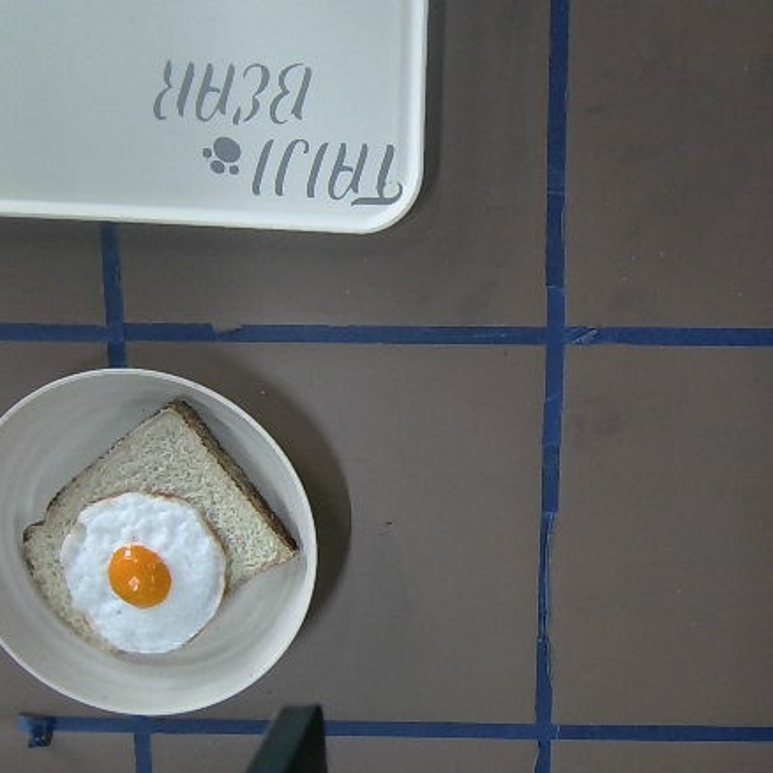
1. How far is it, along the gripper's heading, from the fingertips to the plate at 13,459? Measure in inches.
About 11.5 inches, forward only.
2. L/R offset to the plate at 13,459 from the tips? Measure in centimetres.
28.6 centimetres to the left to line up with the plate at 13,459.
